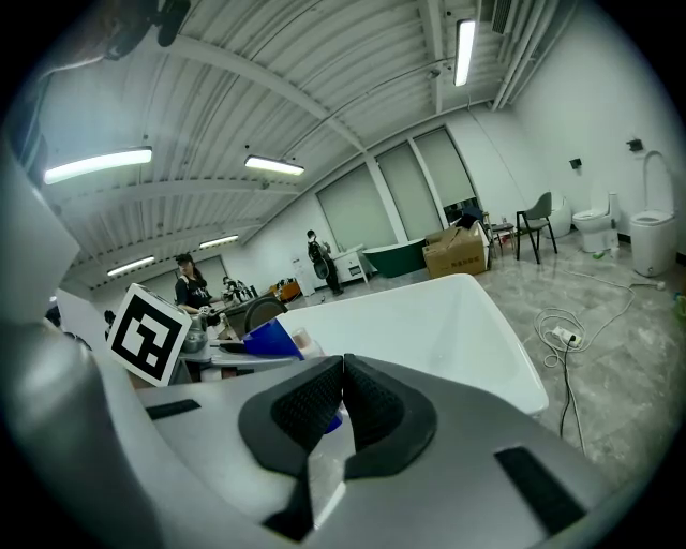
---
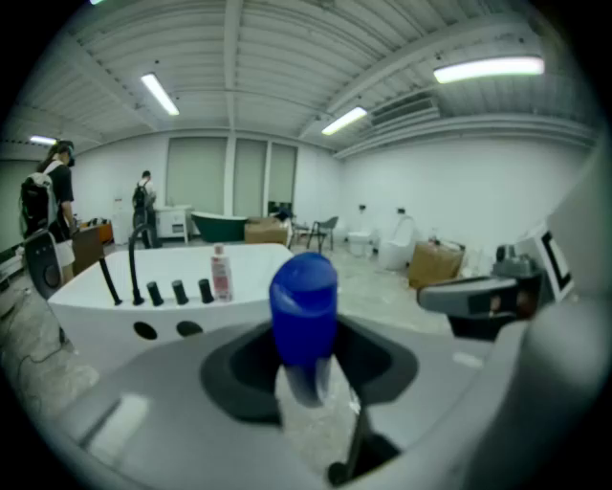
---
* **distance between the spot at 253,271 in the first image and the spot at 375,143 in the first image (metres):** 5.51
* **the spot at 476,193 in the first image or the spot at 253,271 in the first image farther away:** spot at 253,271 in the first image
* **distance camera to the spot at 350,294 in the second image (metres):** 1.63
